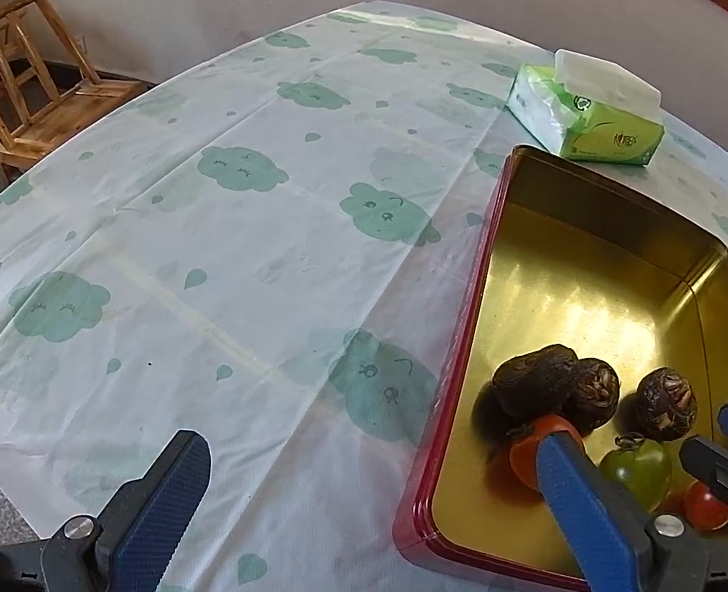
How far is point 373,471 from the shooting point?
0.559 ft

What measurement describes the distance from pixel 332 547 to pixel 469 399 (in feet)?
0.301

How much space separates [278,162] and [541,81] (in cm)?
24.2

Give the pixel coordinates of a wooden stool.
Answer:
[23, 74]

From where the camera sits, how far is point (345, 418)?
18.4cm

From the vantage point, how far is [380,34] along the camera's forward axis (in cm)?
48.7

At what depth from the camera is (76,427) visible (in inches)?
6.41

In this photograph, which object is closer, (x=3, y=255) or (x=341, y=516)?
(x=341, y=516)

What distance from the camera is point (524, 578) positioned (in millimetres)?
110

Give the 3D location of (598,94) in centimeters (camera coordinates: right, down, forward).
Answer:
(20.0, -17.6, 30.8)

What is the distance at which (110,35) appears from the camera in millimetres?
1257

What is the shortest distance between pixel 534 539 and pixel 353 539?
0.078 metres

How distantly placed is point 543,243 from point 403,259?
0.099 m

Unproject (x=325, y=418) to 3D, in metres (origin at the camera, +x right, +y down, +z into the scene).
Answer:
(-0.017, 0.053, 0.183)

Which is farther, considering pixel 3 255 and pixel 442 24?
pixel 442 24

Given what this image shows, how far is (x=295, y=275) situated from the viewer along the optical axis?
0.230m

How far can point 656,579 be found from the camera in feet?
0.164

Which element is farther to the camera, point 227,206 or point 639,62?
point 639,62
